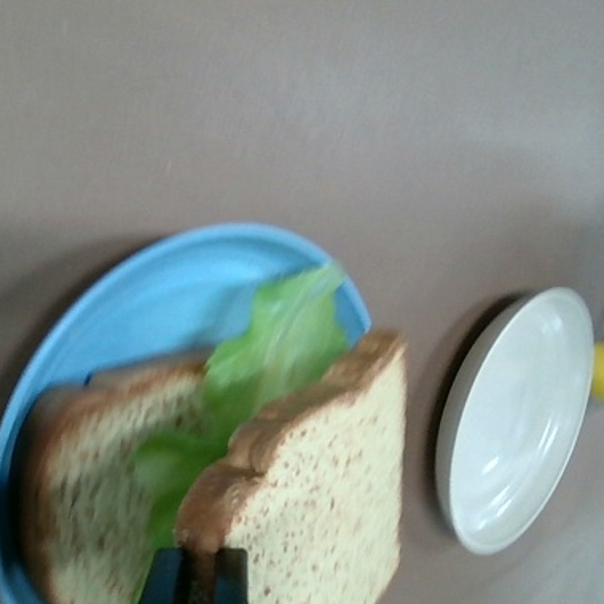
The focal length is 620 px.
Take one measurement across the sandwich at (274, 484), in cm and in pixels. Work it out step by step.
Actual span ≈ 15.5 cm
Edge pixels: (45, 598), (404, 420)
Apparent span = √((404 − 45)² + (598 − 420)²) = 401 px
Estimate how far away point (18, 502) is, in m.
0.228
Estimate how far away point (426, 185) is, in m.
0.353
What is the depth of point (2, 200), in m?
0.210
